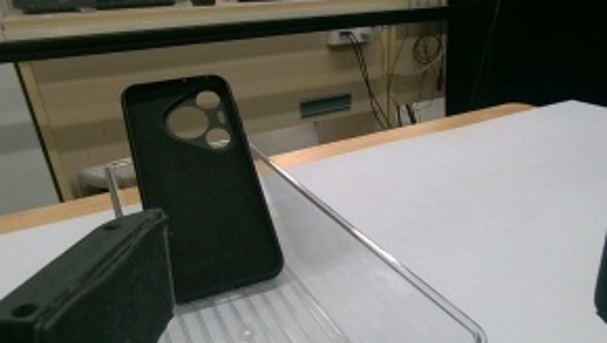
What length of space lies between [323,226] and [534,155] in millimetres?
349

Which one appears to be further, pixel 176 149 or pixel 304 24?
pixel 304 24

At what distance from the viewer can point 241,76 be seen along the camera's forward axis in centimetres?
155.3

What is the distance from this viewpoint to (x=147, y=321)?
0.268ft

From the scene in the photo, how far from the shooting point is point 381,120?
6.069 ft

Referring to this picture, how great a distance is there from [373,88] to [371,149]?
1310 mm

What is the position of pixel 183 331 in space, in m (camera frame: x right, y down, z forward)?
(-0.069, 0.093, 0.261)

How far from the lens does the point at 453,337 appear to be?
154 mm

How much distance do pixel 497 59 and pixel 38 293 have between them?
1659mm

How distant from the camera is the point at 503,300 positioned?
268mm

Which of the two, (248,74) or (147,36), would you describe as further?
(248,74)

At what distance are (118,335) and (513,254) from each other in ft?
0.99

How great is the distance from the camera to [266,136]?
1666mm

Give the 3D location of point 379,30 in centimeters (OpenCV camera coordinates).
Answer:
(28.7, -52.6, 170.4)

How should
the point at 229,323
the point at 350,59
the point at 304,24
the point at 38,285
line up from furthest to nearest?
the point at 350,59 > the point at 304,24 > the point at 229,323 > the point at 38,285

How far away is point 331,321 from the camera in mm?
257

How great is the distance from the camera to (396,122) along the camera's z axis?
6.196 ft

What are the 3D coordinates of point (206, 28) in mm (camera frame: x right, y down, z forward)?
(-230, -341, 1115)

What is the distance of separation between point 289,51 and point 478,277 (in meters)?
1.40

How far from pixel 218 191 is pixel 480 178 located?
0.851ft

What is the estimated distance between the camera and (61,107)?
4.436 feet

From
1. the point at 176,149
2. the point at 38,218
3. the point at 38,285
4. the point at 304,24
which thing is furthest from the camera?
the point at 304,24

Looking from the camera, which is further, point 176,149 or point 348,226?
point 176,149
